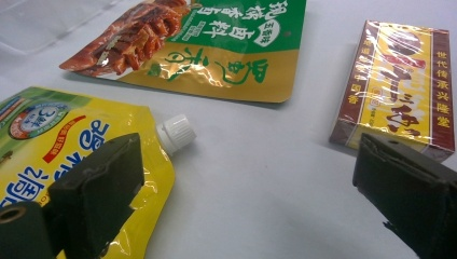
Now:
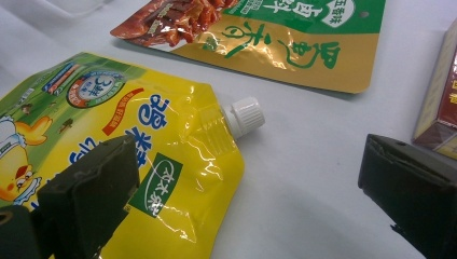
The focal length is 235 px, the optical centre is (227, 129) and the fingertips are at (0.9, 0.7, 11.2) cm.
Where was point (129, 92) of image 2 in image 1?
[71, 120]
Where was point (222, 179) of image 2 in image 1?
[156, 192]
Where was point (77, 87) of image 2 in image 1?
[19, 120]
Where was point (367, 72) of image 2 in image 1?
[289, 83]
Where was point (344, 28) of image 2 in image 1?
[272, 47]
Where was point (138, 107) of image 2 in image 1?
[79, 133]
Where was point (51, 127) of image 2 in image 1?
out of view
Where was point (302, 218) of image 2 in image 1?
[232, 220]
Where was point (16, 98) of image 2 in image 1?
out of view
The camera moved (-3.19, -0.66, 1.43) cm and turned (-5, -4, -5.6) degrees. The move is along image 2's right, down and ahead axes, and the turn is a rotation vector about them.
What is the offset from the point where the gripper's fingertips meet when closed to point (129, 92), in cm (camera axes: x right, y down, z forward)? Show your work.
Same point in image 1: (71, 120)
Lens distortion: small
Without the rotation = (71, 120) rotated by (5, 4, 5.6) degrees = (95, 86)
Disparity in x = 95 - 129 = -34 px
Pixels from centre = 95 - 227 = -132 px
Depth = (focal length · move right - pixels from centre · move ahead) / disparity = (235 · (-3.19) - (-132) · 1.43) / (-34) = (-749.65 - (-188.76)) / (-34) = -560.89 / (-34) = 16.5 cm
Right of the camera = (x - centre x) · depth / focal length = (129 - 227) · 16.5 / 235 = -6.9 cm
Down from the camera = (y - centre y) · depth / focal length = (92 - 129) · 16.5 / 235 = -2.6 cm
Offset = (right, down, depth) - fingertips = (-6.9, -2.6, 16.5) - (0.9, 0.7, 11.2) = (-7.8, -3.3, 5.3) cm
Between the fingers? no
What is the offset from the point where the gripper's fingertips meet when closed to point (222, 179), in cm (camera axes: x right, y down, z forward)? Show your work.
Same point in image 1: (156, 192)
Lens distortion: small
Without the rotation = (156, 192) rotated by (5, 4, 5.6) degrees = (170, 163)
Disparity in x = 170 - 222 = -52 px
Pixels from centre = 170 - 227 = -57 px
Depth = (focal length · move right - pixels from centre · move ahead) / disparity = (235 · (-3.19) - (-57) · 1.43) / (-52) = (-749.65 - (-81.51)) / (-52) = -668.14 / (-52) = 12.8 cm
Right of the camera = (x - centre x) · depth / focal length = (222 - 227) · 12.8 / 235 = -0.3 cm
Down from the camera = (y - centre y) · depth / focal length = (179 - 129) · 12.8 / 235 = 2.7 cm
Offset = (right, down, depth) - fingertips = (-0.3, 2.7, 12.8) - (0.9, 0.7, 11.2) = (-1.2, 2.0, 1.6) cm
Between the fingers? no
